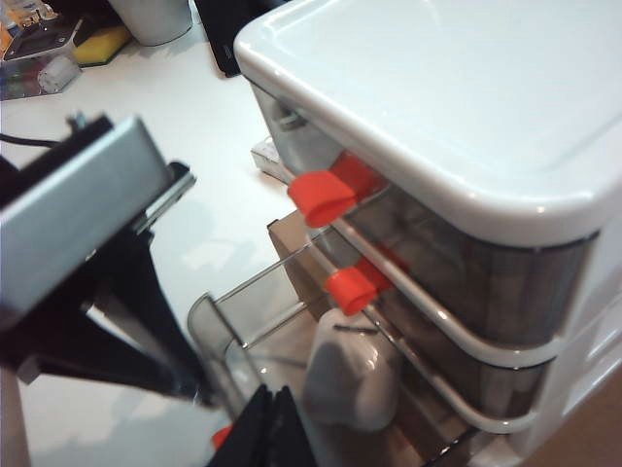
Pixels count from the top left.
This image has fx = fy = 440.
Operator question: is the case near (353,379) to the gripper's left in this view? Write 1 for yes and 0 for no.
0

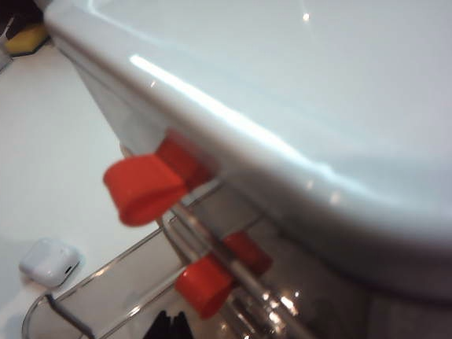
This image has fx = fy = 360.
Operator question: is the case near (50,262) to the gripper's left in this view? Write 1 for yes and 0 for no.
1

